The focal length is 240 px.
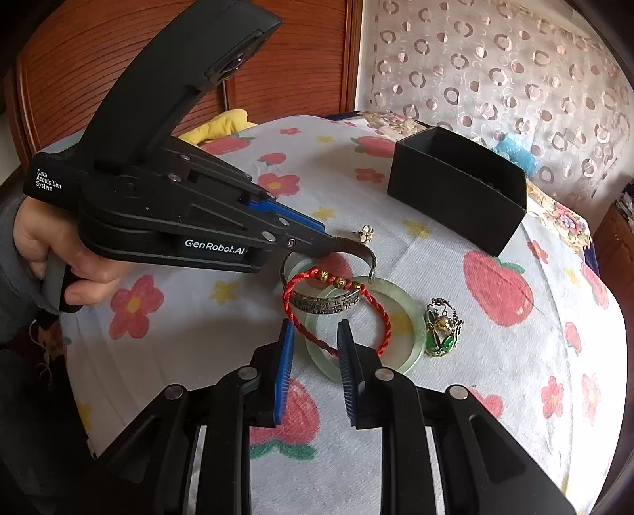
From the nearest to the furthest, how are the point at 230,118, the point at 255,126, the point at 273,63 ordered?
the point at 255,126
the point at 230,118
the point at 273,63

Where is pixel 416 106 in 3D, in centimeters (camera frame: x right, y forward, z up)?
(84.6, 160.5, 135.3)

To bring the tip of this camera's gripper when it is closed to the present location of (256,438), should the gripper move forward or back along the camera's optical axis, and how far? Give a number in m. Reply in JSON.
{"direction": "back", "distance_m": 0.033}

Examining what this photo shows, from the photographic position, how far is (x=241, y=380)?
6.9 cm

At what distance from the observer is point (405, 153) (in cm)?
18.4

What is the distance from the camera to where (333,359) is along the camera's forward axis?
0.412ft

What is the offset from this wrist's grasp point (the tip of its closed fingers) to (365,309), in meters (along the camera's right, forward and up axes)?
(0.029, 0.017, 0.011)

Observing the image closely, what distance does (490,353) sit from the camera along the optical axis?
123 mm

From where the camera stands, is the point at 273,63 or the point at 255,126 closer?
the point at 255,126

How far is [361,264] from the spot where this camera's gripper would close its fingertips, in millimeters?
64

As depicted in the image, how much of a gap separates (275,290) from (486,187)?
0.578ft

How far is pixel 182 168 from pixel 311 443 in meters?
0.156

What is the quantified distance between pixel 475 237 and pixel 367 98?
2281mm

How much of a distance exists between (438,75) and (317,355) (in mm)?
2155

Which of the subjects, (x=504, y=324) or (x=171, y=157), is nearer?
(x=171, y=157)

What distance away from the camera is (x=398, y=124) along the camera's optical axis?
1.092 metres

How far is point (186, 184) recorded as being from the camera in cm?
8.9

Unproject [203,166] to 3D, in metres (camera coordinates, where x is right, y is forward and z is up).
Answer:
(-0.066, 0.124, 0.060)

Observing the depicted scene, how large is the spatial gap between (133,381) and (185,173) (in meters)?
0.128

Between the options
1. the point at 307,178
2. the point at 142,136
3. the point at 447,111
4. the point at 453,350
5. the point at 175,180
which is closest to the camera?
the point at 142,136

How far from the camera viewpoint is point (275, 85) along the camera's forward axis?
777 millimetres

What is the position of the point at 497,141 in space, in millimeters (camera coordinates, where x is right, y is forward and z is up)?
(1414, 1310, 976)

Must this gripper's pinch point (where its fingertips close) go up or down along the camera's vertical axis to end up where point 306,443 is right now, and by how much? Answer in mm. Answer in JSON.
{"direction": "down", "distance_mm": 49}

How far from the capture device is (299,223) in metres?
0.142

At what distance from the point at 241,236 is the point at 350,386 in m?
0.069

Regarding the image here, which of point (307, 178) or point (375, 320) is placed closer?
point (375, 320)

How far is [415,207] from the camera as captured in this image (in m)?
0.212
